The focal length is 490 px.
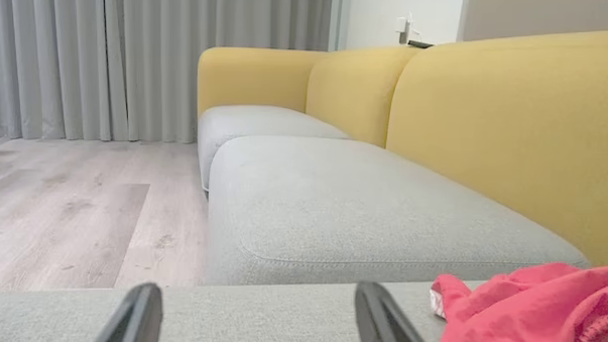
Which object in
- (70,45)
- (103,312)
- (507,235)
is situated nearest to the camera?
(103,312)

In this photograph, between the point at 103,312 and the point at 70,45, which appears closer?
the point at 103,312

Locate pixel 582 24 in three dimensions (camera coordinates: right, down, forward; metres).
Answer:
(0.710, -0.367, 1.401)

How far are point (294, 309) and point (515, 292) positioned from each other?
175mm

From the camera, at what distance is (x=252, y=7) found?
369.1 centimetres

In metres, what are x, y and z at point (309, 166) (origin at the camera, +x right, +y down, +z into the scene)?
(0.010, -0.007, 1.125)

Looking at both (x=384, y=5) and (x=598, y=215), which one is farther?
(x=384, y=5)

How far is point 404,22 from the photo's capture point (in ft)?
8.178

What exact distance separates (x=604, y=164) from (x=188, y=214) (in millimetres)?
1447

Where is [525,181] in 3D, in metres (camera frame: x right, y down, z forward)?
(0.441, 0.024, 1.038)

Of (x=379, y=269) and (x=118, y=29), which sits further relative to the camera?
(x=118, y=29)

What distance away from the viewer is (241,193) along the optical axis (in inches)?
37.05

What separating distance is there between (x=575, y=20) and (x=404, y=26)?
1.119 metres

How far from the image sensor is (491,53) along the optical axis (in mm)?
1292

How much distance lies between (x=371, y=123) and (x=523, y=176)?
89.0 centimetres

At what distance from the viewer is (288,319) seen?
0.392 meters

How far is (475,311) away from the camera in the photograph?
13.44 inches

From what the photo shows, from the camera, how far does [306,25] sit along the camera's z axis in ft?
12.495

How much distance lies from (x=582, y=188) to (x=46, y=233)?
1.539 m

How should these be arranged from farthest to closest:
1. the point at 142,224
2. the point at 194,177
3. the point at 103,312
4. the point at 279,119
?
the point at 194,177
the point at 279,119
the point at 142,224
the point at 103,312

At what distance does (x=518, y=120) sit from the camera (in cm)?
109.4

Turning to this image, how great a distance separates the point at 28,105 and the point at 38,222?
2.090 meters

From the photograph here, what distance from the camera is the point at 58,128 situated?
3.500m
